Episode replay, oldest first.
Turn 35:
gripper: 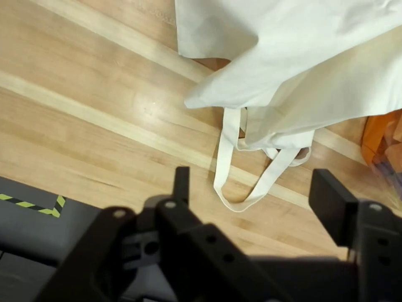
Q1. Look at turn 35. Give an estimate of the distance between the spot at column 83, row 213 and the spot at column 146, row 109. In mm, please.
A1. 1735 mm.

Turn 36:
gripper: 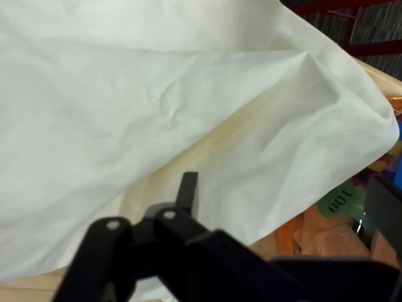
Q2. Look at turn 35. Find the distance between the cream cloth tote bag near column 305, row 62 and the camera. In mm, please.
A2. 284 mm.

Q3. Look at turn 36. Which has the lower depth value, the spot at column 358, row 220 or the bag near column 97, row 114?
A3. The bag near column 97, row 114.

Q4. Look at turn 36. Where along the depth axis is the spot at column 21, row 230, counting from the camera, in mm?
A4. 188 mm.

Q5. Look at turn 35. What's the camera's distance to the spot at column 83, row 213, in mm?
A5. 1983 mm.

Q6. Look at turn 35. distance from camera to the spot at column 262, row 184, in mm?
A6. 547 mm.

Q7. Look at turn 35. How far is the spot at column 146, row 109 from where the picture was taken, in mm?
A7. 456 mm.

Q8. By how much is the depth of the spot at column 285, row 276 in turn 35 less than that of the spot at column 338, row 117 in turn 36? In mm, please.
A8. 106 mm.

